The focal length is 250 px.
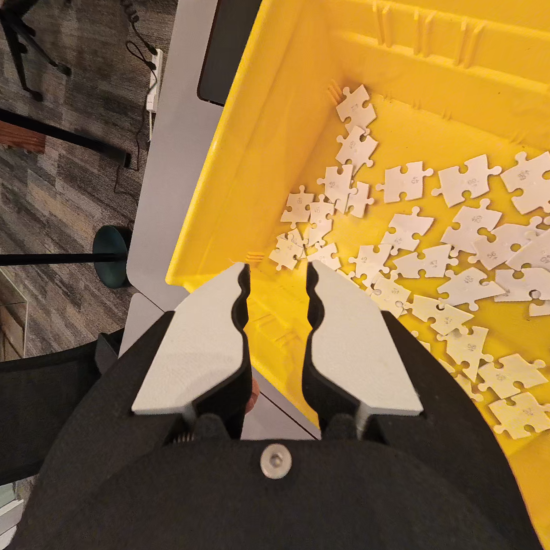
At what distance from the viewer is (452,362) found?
0.193 meters

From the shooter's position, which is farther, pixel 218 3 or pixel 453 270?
pixel 218 3

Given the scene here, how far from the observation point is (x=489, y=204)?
0.581 feet

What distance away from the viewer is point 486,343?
7.19 inches

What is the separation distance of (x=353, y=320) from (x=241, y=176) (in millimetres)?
148

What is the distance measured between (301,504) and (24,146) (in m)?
2.671

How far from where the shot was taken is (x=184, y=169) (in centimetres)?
32.1

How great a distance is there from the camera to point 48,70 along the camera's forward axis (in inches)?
69.87

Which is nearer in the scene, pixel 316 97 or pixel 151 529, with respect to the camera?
pixel 151 529

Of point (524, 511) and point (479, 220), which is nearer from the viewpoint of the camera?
point (524, 511)

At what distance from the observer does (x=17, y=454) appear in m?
0.701

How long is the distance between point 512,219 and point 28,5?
2.608 m

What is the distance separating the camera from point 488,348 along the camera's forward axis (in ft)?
0.598

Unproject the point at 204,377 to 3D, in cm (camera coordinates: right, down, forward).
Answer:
(-1.9, 2.8, 6.8)

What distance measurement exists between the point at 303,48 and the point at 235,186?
96 mm

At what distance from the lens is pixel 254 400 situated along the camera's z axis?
28.9cm

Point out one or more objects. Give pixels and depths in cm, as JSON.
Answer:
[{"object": "yellow bin", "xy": [270, 140], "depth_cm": 19.3}]

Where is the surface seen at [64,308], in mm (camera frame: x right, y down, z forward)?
(-1679, 277, 2033)
